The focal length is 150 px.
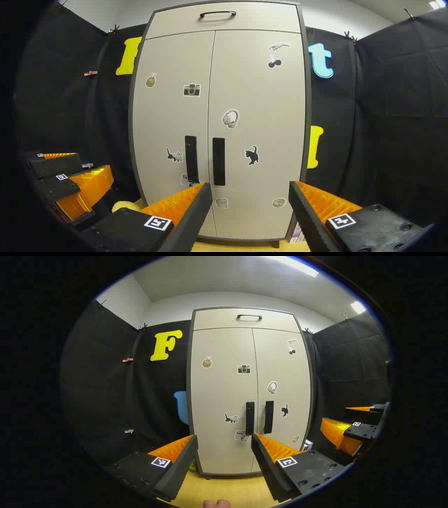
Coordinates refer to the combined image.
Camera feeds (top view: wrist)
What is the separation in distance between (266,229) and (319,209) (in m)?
0.479

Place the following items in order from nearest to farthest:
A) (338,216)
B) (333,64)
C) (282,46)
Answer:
(338,216) < (282,46) < (333,64)

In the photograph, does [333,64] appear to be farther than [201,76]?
Yes

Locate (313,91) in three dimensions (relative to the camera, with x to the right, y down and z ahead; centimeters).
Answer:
(48.4, -21.9, 69.9)

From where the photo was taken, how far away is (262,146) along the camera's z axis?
1.181 feet

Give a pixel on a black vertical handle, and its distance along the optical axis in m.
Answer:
(191, 158), 0.384 m

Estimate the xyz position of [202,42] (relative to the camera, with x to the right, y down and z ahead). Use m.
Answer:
(-0.070, -0.254, 0.350)

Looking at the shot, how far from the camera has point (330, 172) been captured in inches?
27.79

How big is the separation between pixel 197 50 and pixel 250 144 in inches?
12.37

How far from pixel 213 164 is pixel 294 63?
0.363 meters

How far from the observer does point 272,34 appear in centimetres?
31.9

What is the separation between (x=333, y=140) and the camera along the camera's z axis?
69.4 centimetres

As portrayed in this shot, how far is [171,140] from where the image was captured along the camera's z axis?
38.8cm

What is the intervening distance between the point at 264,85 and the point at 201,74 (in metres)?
0.161

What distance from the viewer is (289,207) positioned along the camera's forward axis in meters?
0.368

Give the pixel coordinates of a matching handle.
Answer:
(219, 160)

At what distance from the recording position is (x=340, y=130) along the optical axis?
0.677 meters

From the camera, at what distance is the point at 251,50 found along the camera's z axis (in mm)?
336

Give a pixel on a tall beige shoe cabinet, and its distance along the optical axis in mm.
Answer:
(223, 123), 366 mm
